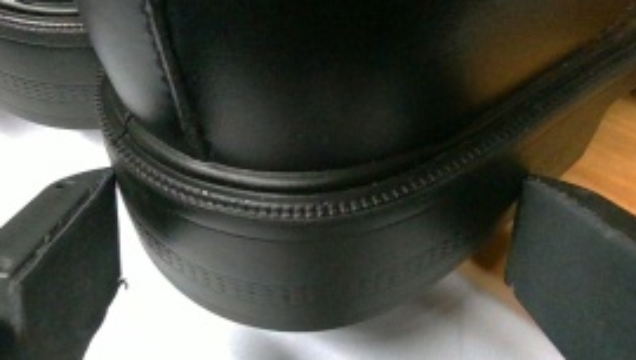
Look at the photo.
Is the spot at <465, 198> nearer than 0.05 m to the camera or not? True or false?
false
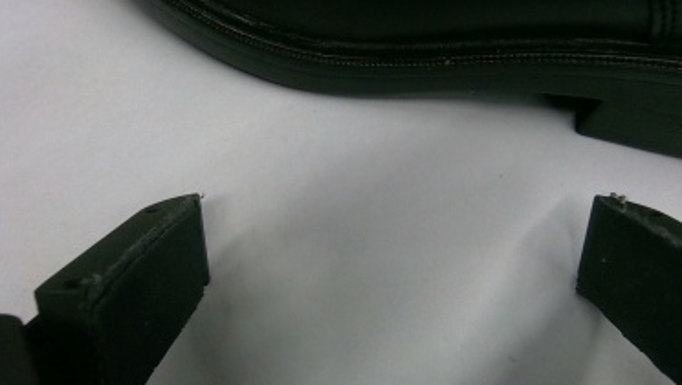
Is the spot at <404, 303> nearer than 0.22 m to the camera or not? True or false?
true
